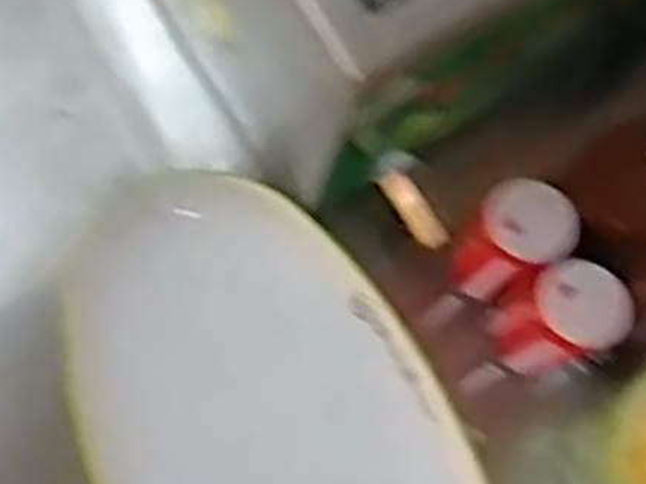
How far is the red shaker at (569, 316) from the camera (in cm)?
59.3
